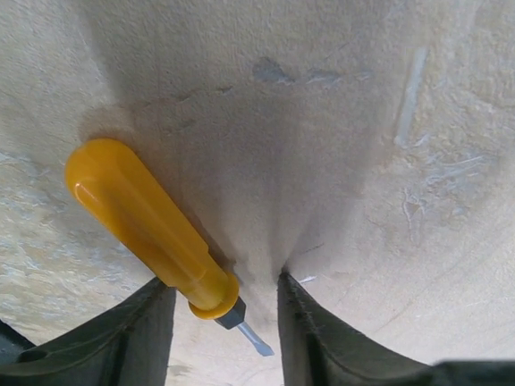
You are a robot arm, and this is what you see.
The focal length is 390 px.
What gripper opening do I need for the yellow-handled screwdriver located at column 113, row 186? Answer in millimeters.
That'd be about 17 millimeters.

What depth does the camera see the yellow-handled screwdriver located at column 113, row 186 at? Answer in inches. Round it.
4 inches from the camera.

